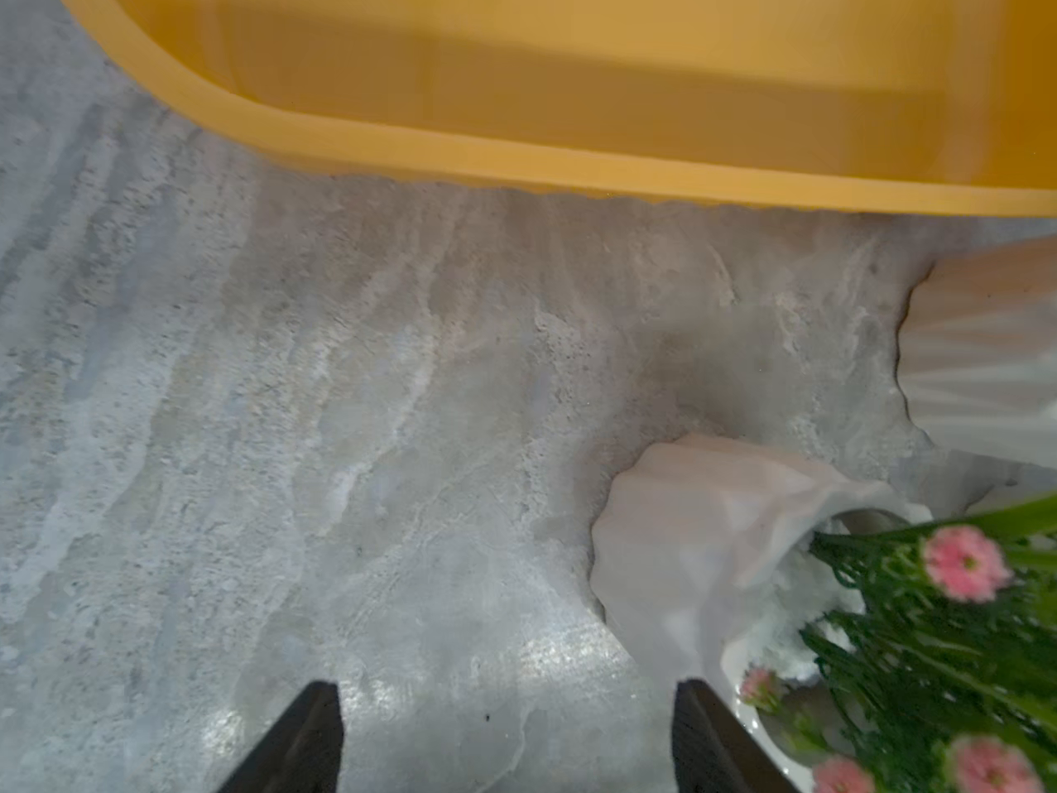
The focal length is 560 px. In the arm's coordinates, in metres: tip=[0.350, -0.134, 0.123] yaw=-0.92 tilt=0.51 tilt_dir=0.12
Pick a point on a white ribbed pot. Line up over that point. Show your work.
White ribbed pot: pixel (1030, 321)
Where the gripper would land: (427, 526)
Offset right in the image ≈ 0.218 m
Offset up in the image ≈ 0.069 m
Image right, in the arm's axes = (cos(yaw), sin(yaw)) = (cos(-0.92), sin(-0.92)) = (0.606, -0.796)
Image up, in the arm's axes = (-sin(yaw), cos(yaw)) = (0.796, 0.606)
Move = offset right × image right + offset up × image up = 0.218 × (0.606, -0.796) + 0.069 × (0.796, 0.606) = (0.187, -0.132) m
Goal = tip + move = (0.350, -0.134) + (0.187, -0.132) = (0.537, -0.266) m
Distance to move = √(0.187² + (-0.132)²) = 0.229 m
Already lined up (within 0.02 m)? 0.229 ≥ 0.02, so no
